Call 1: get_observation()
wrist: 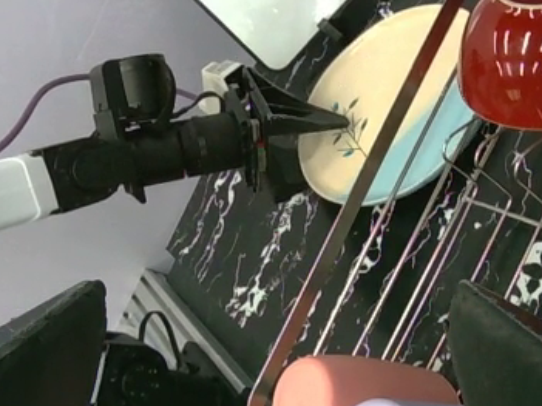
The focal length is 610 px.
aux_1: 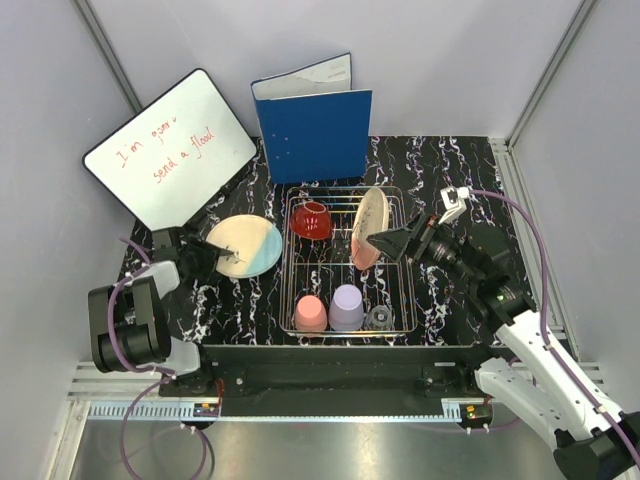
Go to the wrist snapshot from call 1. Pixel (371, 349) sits 0.50 m from the camera.
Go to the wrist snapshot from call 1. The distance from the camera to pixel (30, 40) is 0.74 m.
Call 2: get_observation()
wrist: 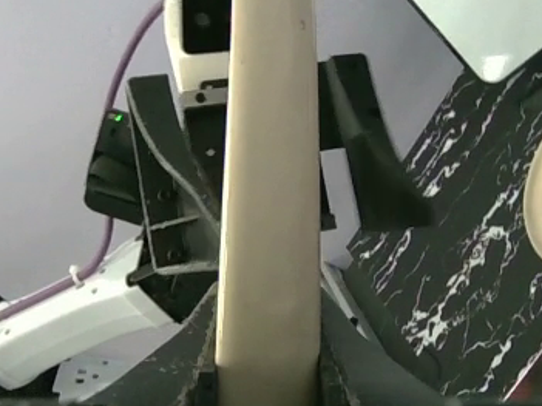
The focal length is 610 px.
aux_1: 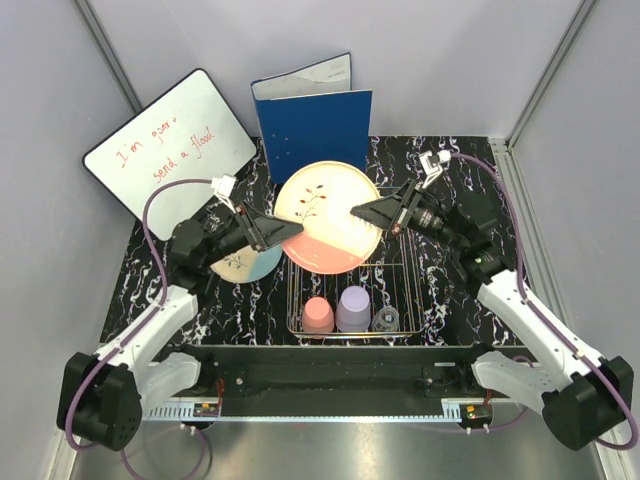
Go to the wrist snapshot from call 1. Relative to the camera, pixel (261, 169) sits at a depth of 0.57 m.
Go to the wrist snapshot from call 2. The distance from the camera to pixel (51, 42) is 0.72 m.
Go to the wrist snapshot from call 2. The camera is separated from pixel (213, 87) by 0.34 m.
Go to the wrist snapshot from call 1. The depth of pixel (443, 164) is 0.49 m.
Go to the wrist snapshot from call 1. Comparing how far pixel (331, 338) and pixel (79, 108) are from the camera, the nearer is pixel (331, 338).
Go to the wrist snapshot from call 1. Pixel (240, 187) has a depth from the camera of 0.76 m.
